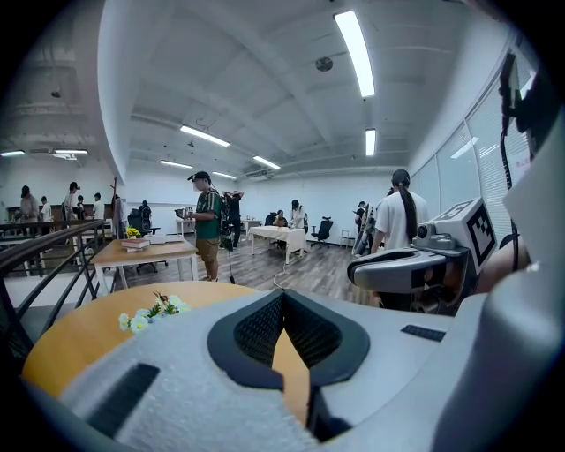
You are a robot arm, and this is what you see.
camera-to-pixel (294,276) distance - 7.7 ft.
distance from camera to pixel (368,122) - 8.5 ft.
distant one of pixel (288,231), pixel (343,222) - Pixel (343,222).
